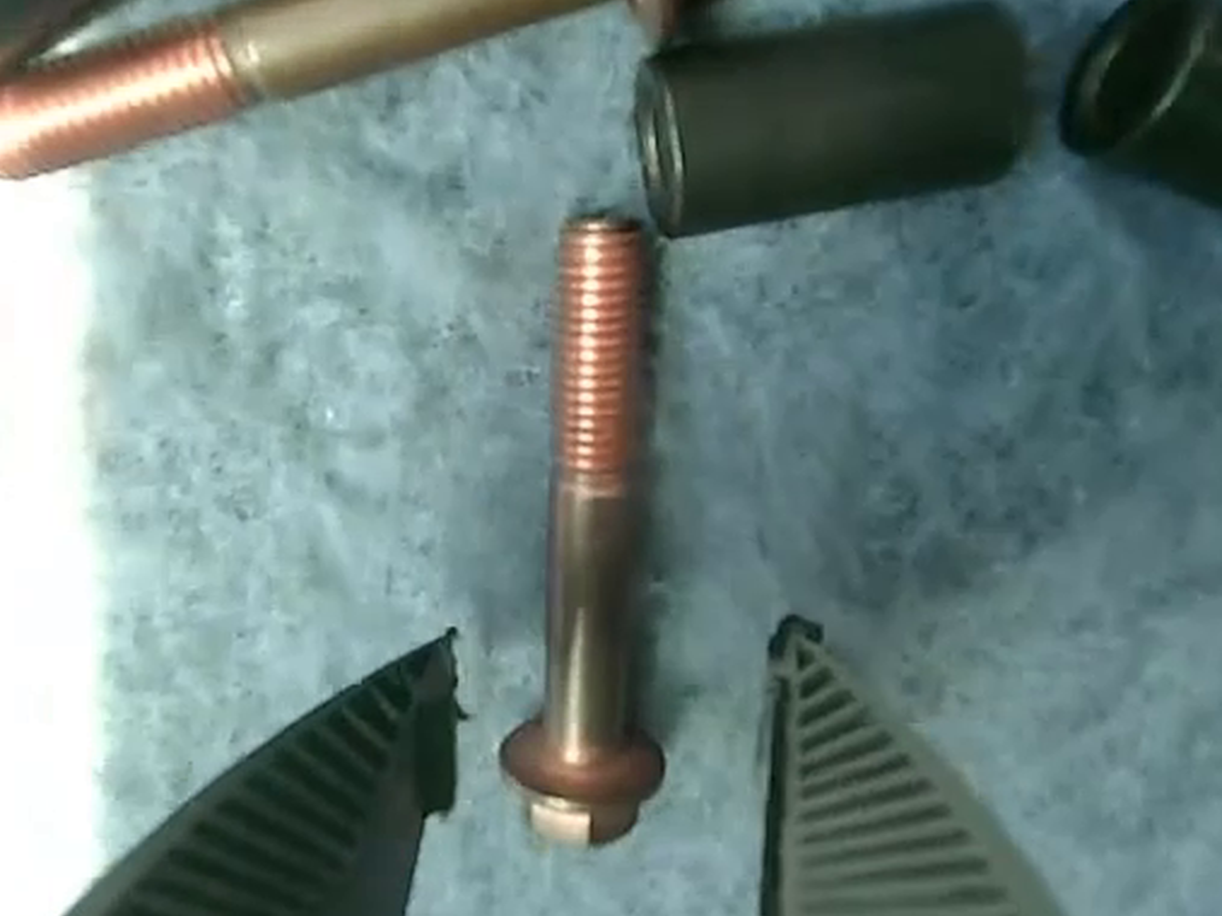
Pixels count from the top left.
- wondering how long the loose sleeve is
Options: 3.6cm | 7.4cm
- 3.6cm
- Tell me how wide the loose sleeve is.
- 1.7cm
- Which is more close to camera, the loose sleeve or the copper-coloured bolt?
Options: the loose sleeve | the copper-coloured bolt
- the loose sleeve
